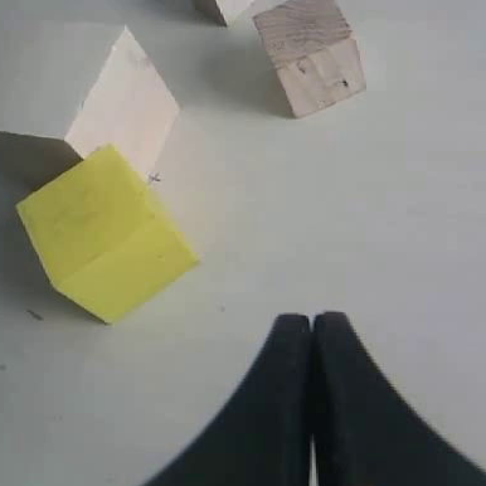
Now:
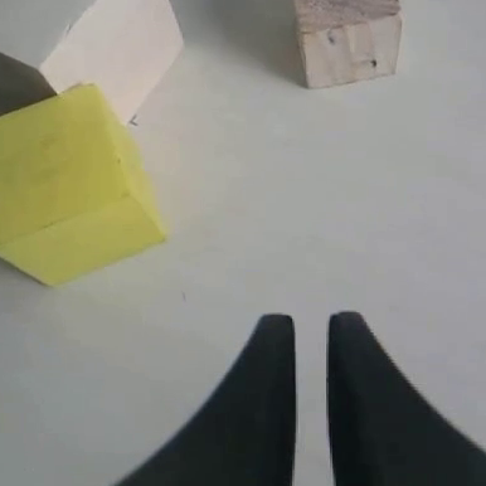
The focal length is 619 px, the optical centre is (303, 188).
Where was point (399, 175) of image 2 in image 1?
[385, 169]
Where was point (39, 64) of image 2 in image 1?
[64, 136]
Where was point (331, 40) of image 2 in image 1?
[302, 71]
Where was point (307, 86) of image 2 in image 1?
[294, 116]
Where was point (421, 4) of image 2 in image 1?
[376, 31]
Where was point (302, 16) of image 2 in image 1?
[274, 57]
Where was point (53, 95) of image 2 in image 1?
[80, 160]
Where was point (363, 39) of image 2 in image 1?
[328, 64]
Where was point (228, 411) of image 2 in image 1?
on the gripper
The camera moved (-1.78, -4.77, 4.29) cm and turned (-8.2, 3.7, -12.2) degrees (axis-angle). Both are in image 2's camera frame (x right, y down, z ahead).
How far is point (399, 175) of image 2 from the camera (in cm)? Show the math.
Match in image 1: (385, 169)
Lens distortion: small
Without the rotation = (385, 169) rotated by (8.2, -3.7, 12.2) degrees = (357, 94)
Parallax in y = 94 - 175 = -81 px
Pixels from centre = 94 - 188 = -94 px
Depth = (focal length * move down - pixels from centre * move ahead) / parallax = (619 * (-4.77) - (-94) * 4.29) / (-81) = (-2952.63 - (-403.26)) / (-81) = -2549.37 / (-81) = 31.5 cm
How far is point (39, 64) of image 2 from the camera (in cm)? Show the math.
Match in image 1: (64, 136)
Lens distortion: small
Without the rotation = (64, 136) rotated by (8.2, -3.7, 12.2) degrees = (37, -14)
Parallax in y = -14 - 64 = -78 px
Pixels from centre = -14 - 188 = -202 px
Depth = (focal length * move down - pixels from centre * move ahead) / parallax = (619 * (-4.77) - (-202) * 4.29) / (-78) = (-2952.63 - (-866.58)) / (-78) = -2086.05 / (-78) = 26.7 cm
